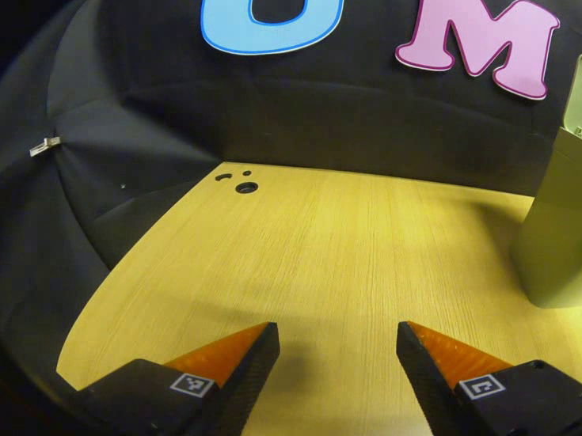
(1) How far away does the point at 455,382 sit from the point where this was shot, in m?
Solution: 0.067 meters.
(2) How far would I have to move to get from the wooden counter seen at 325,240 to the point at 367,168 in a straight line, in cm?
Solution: 28.1 centimeters.
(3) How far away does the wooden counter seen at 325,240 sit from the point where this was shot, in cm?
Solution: 45.5 centimeters.
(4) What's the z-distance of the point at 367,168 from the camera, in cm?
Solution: 62.1 centimeters.
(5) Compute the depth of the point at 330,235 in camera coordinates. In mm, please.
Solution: 466 millimeters.
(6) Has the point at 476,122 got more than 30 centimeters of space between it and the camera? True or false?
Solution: True.
